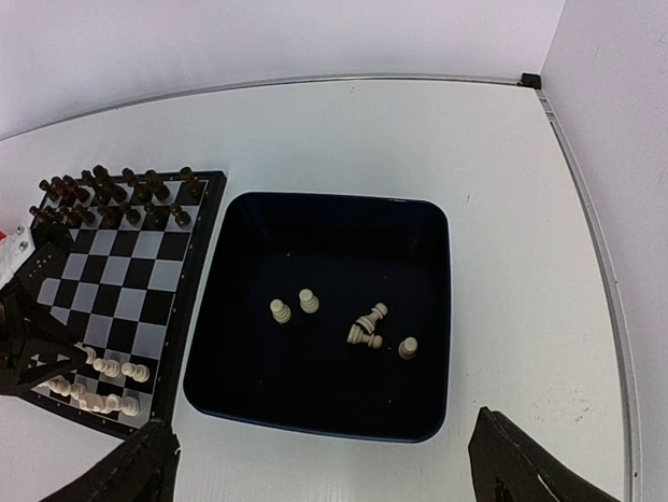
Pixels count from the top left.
The depth of the spot at (298, 196) is 30.4 cm.
In this image, the depth of the spot at (162, 158) is roughly 42.0 cm.
The estimated distance from the spot at (473, 135) to the spot at (445, 93) is 8.0 cm.
